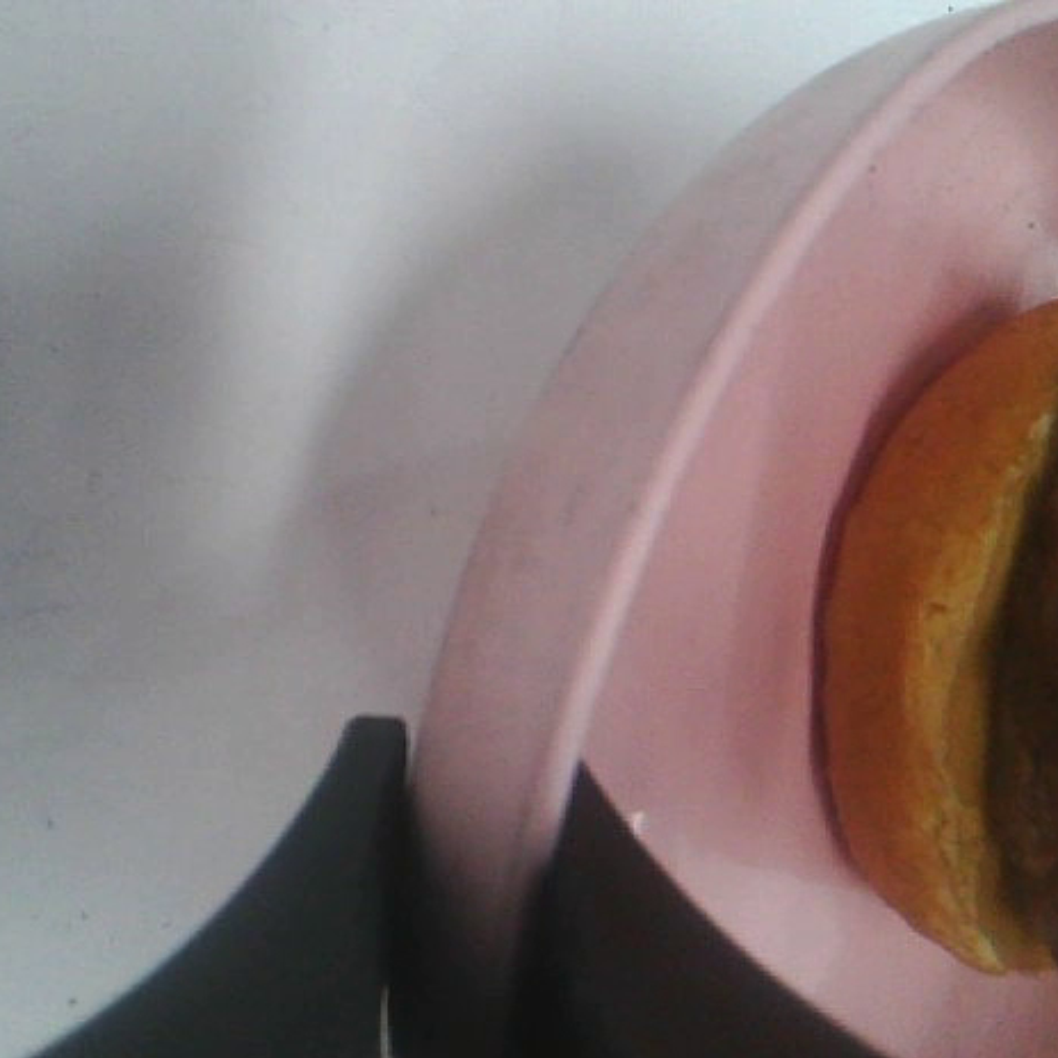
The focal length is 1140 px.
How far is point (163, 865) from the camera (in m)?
0.17
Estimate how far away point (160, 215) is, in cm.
16.1
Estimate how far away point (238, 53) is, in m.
0.17
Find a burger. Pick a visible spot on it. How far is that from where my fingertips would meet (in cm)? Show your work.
Where the fingertips would meet: pixel (450, 800), depth: about 12.0 cm
Burger: pixel (997, 662), depth: about 13.9 cm
Ahead = object depth - fingertip depth = 13.9 - 12.0 = 1.9 cm
Right of the fingertips: about 6.6 cm
Down from the fingertips: about -1.2 cm
Straight-line distance = sqrt(ahead^2 + right^2 + down^2) = sqrt(1.9^2 + 6.6^2 + (-1.2)^2) = 7.0 cm
